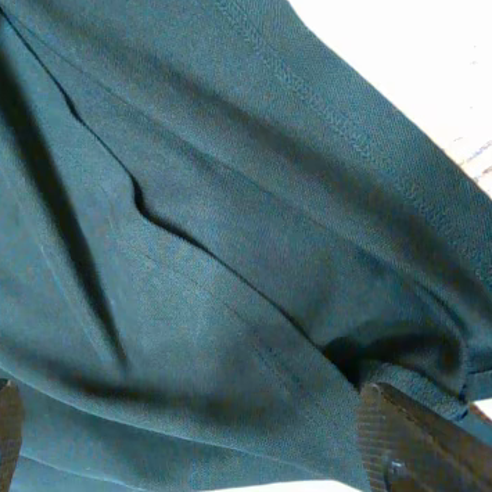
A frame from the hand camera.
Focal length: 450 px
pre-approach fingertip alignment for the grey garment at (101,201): 39 millimeters left and 4 millimeters up
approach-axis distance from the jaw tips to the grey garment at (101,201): 117 millimeters
